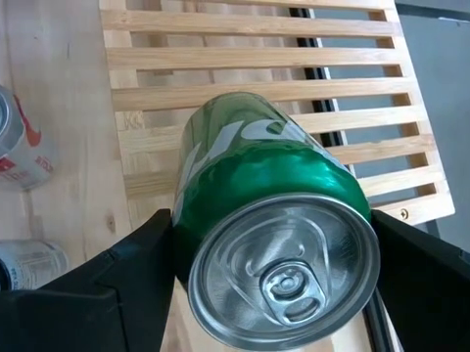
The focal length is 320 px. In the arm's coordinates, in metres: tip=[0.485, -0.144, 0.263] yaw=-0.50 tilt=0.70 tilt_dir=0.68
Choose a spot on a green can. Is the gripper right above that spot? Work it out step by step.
Green can: pixel (263, 197)
Spot straight below the gripper: (282, 227)
Offset right in the picture ≈ -0.018 m
Offset up in the picture ≈ 0.003 m
Picture right, in the arm's axes = (cos(yaw), sin(yaw)) = (cos(-0.50), sin(-0.50)) = (0.878, -0.479)
Picture up, in the arm's axes = (-sin(yaw), cos(yaw)) = (0.479, 0.878)
Move = offset right × picture right + offset up × picture up = -0.018 × (0.878, -0.479) + 0.003 × (0.479, 0.878) = (-0.014, 0.011) m
Goal = tip + move = (0.485, -0.144) + (-0.014, 0.011) = (0.471, -0.133) m
Length of the move = √((-0.014)² + 0.011²) = 0.018 m
Lined up (within 0.02 m)? 0.018 < 0.02, so yes
